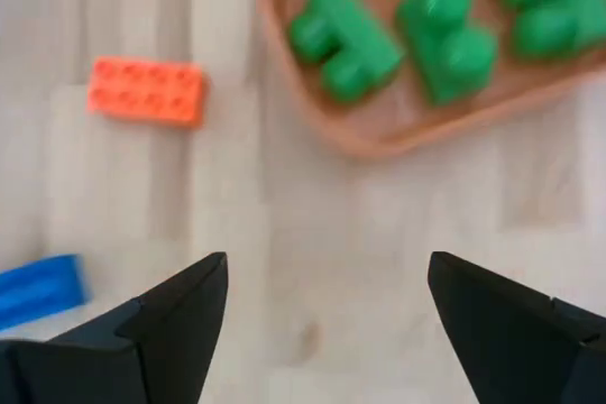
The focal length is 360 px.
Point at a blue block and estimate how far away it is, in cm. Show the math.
Location: (8, 299)
Endpoints: (13, 270), (29, 321)
Apparent span = sqrt((29 - 13)**2 + (321 - 270)**2) = 53 px
True span ~ 3.2 cm
Distance from the camera = focal length * true span / apparent span = 360 * 3.2 / 53 = 21.7 cm
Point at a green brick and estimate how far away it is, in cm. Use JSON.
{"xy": [455, 48], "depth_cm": 18.0}
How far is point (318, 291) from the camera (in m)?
0.215
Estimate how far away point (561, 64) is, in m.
0.208
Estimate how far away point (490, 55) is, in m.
0.179
